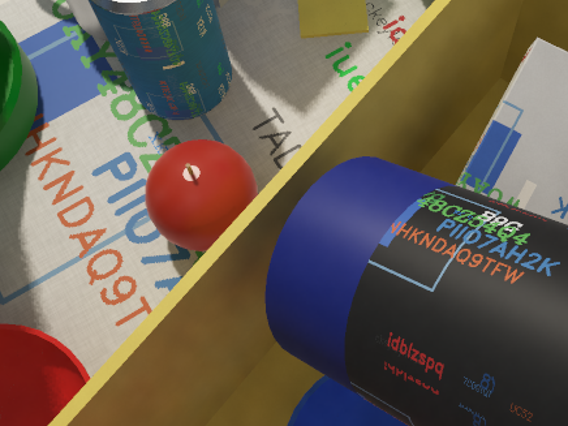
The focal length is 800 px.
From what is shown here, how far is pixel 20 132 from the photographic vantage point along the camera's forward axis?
0.52m

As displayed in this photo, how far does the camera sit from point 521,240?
9.86 inches

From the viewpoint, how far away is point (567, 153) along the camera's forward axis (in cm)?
34.2

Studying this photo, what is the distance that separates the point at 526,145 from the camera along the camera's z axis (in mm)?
344

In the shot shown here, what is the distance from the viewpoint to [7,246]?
504 millimetres

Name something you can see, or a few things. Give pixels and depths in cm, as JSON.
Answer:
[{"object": "tile", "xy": [331, 7], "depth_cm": 54.7}, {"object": "can", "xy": [158, 13], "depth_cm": 42.1}]

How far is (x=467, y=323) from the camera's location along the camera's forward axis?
24.1 centimetres

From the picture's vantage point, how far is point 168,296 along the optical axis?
0.992ft
